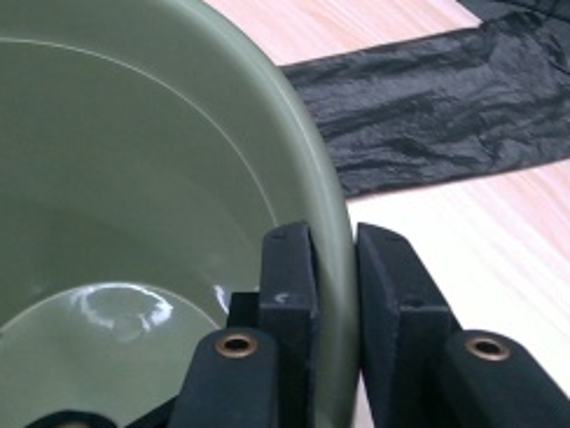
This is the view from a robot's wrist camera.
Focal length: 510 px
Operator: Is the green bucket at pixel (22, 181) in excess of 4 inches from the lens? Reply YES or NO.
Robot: YES
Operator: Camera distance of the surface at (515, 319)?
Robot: Roughly 11.9 inches
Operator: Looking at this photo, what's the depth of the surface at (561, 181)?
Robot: Roughly 13.9 inches
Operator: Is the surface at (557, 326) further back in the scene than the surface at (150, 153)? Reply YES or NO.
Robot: YES
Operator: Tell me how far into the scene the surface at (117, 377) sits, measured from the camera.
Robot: Roughly 8.1 inches
